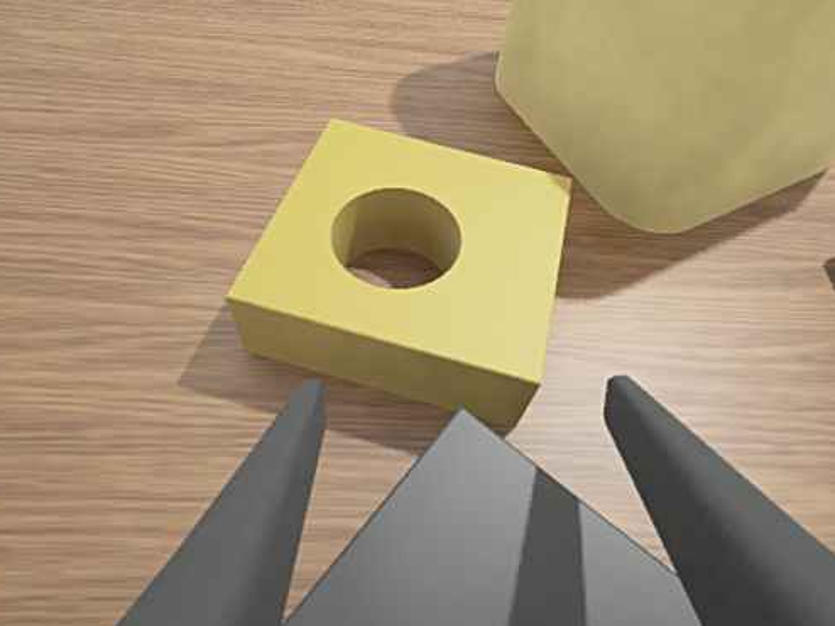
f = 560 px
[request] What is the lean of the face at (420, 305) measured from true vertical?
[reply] 90°
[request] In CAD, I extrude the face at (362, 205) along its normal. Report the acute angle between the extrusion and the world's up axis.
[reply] 89°
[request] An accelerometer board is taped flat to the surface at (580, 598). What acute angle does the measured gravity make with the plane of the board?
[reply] 90°
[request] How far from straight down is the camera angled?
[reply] 32°
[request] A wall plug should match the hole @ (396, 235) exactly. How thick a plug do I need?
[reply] 42 mm
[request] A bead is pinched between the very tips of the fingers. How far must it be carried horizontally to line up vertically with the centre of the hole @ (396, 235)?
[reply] 68 mm
